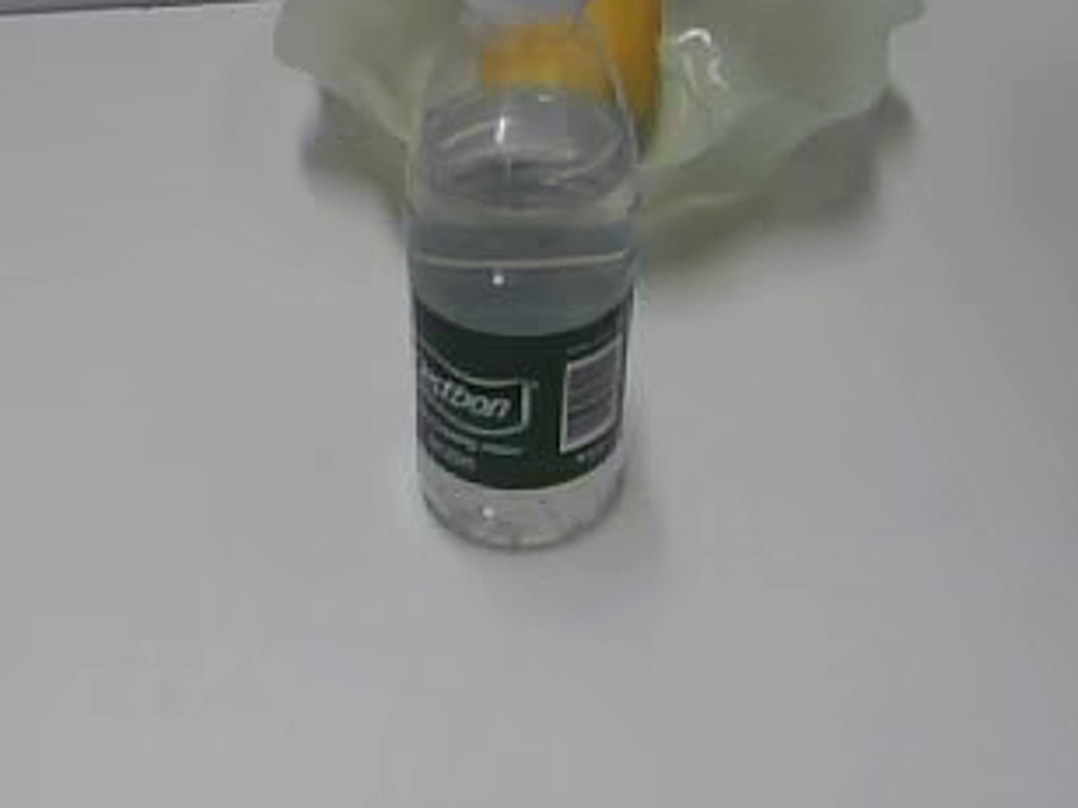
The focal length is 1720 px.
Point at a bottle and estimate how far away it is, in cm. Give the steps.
Location: (519, 278)
Edge pixels: (408, 205), (639, 219)
Span in pixels = sqrt((639 - 408)^2 + (219 - 205)^2) = 231 px
True span: about 5.6 cm
Distance from the camera = focal length * true span / span in pixels = 1720 * 5.6 / 231 = 41.7 cm
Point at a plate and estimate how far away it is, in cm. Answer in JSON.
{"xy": [792, 19], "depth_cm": 62.7}
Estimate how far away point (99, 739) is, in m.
0.438
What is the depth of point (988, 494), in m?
0.493
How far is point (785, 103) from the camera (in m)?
0.558
